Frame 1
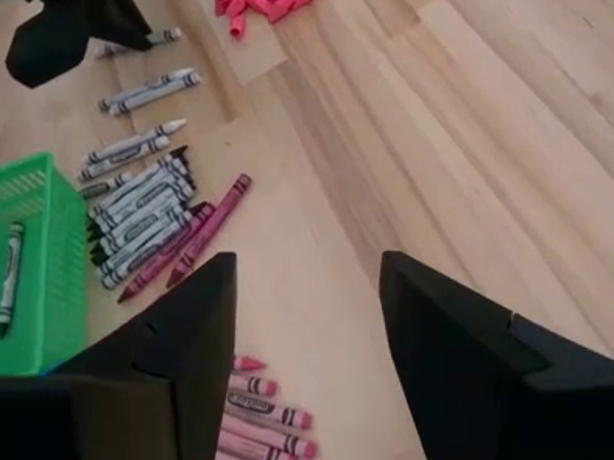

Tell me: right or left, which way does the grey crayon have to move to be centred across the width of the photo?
right
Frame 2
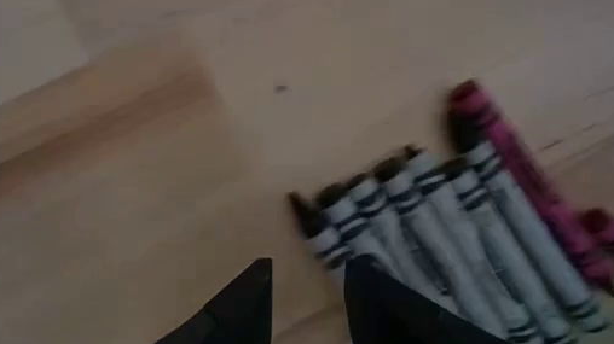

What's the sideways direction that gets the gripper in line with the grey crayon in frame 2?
right
